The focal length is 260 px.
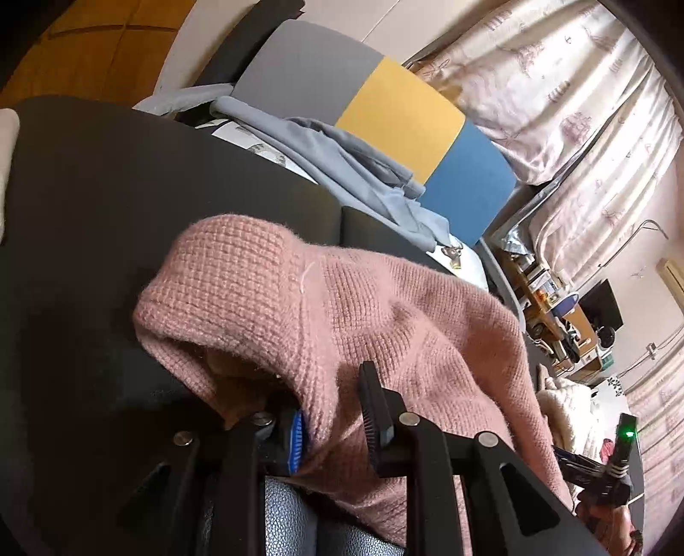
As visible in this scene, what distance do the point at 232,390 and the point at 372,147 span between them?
2.575ft

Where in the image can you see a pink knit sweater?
(385, 308)

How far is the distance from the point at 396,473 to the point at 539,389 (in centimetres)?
57.5

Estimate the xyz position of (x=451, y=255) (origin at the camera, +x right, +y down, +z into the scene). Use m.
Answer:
(0.374, -0.138, 0.800)

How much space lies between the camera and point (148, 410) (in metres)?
0.102

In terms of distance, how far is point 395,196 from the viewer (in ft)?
2.535

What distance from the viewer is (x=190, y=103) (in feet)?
1.449

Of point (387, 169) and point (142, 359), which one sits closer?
point (142, 359)

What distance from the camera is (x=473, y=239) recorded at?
3.300ft

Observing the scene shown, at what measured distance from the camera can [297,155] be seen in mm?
587

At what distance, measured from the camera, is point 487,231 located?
129.4cm

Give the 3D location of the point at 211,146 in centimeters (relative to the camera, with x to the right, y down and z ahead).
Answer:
(-17.7, -21.4, 29.6)

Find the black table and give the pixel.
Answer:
(107, 193)

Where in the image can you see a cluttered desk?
(569,317)

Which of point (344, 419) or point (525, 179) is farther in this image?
point (525, 179)

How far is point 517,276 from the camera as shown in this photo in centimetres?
116.4

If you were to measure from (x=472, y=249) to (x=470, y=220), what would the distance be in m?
0.145

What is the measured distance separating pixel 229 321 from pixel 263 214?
0.200m

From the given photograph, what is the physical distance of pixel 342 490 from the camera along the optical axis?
0.097 meters

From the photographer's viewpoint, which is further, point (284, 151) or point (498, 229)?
point (498, 229)
